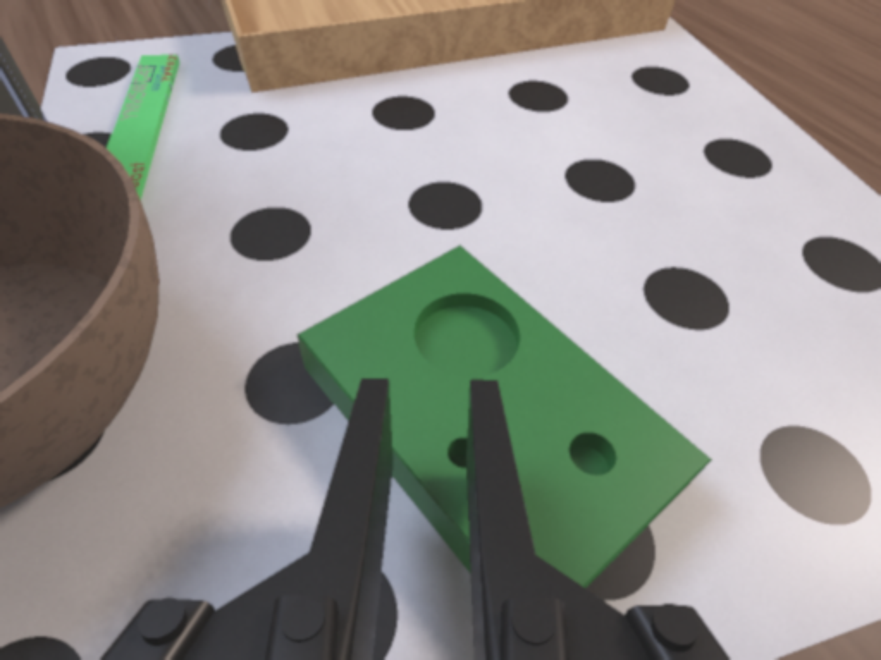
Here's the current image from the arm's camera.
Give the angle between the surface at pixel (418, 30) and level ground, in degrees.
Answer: about 90 deg
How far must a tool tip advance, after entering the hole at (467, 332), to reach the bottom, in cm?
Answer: about 0.5 centimetres
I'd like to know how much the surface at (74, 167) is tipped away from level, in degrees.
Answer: about 83 deg
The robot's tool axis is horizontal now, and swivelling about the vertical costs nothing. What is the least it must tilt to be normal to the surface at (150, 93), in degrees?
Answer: about 90 deg
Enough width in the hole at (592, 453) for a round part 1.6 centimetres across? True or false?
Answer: false
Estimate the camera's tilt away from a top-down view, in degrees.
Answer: about 38 deg
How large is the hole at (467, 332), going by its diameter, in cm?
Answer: about 2.6 centimetres
